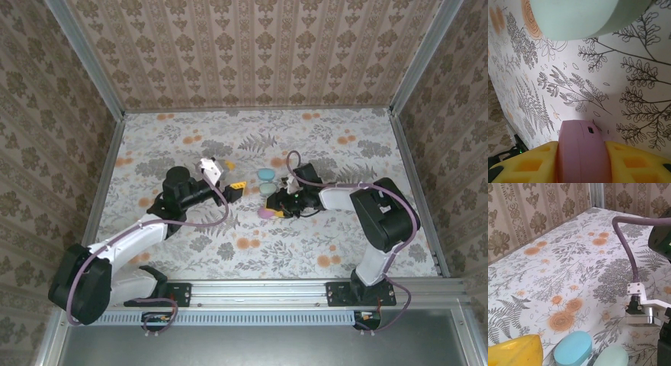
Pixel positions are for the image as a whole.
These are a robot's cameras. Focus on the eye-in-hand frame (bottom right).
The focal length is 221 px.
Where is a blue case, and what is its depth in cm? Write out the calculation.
Location: (573, 350)
Edge pixels: (556, 365), (589, 335)
Span in the image = √((589 - 556)² + (365 - 335)²) = 45 px
Physical span ≈ 6.0 cm
Depth = focal length · physical span / span in the image = 221 · 6.0 / 45 = 29.5 cm
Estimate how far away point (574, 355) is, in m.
0.302
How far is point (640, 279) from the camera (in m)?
0.472
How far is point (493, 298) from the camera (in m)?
0.434
